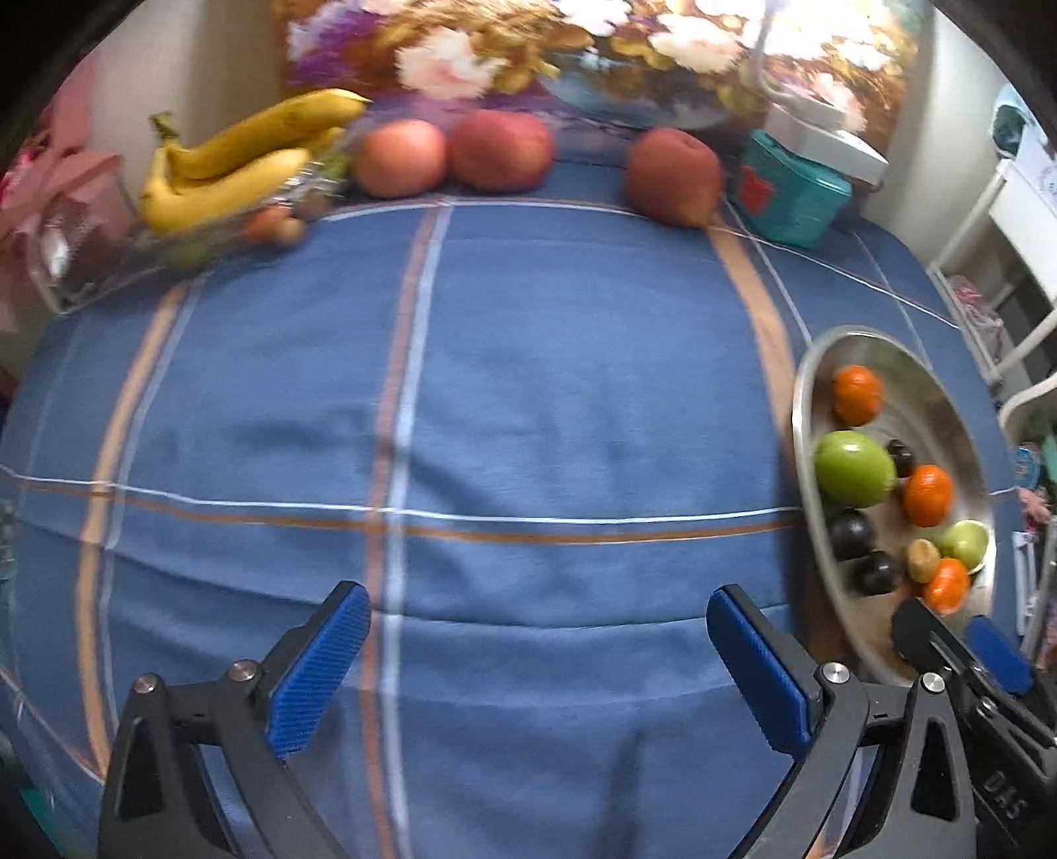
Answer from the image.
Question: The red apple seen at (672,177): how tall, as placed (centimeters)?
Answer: 5.9

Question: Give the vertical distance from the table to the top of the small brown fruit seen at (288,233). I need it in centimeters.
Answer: 1.7

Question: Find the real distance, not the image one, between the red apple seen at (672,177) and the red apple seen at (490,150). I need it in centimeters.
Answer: 12.5

